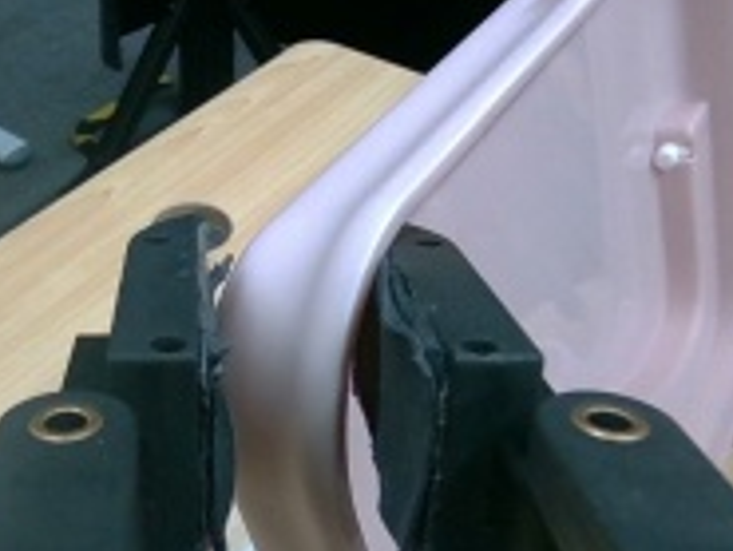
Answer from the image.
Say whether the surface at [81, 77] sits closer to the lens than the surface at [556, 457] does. No.
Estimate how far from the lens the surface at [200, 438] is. 83 mm.
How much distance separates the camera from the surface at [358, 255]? 103 mm.
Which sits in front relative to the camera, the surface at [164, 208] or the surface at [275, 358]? The surface at [275, 358].
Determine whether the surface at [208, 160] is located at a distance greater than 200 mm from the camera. Yes.
